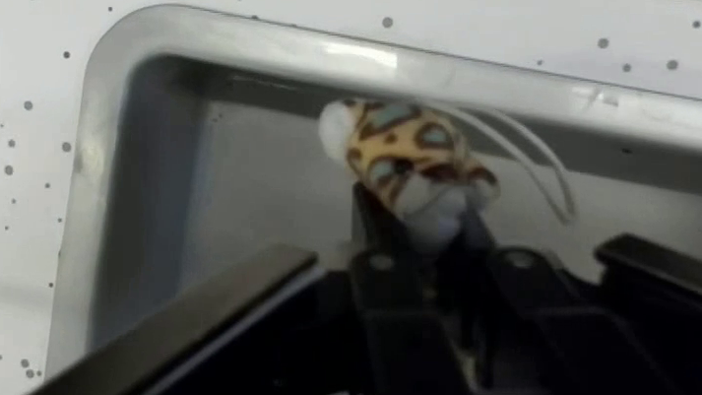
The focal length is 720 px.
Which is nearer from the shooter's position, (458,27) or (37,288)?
(458,27)

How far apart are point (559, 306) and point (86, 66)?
16.5 cm

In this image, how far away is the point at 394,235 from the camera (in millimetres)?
143

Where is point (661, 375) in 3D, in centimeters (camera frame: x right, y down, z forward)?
(3.9, 2.2, 9.6)

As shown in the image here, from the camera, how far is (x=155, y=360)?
99mm

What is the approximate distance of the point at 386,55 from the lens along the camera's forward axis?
204 millimetres

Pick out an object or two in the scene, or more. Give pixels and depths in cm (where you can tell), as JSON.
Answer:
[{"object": "small spotted toy", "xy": [404, 140]}, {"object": "sink", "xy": [90, 167], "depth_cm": 22.2}]

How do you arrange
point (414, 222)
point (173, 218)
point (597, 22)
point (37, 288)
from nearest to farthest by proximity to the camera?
point (414, 222) < point (597, 22) < point (37, 288) < point (173, 218)

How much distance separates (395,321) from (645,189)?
20.6cm

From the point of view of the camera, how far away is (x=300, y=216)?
0.298 meters

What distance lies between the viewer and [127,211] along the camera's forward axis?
24.0 centimetres

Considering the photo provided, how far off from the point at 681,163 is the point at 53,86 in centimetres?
22.2

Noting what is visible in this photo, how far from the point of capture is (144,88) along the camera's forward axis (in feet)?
0.739

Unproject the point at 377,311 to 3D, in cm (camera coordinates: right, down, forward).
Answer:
(0.4, 1.7, 10.8)

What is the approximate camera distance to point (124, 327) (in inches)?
10.29

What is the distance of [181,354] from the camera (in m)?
0.101

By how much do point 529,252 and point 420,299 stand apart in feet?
0.090

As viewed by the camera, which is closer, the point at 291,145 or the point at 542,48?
the point at 542,48
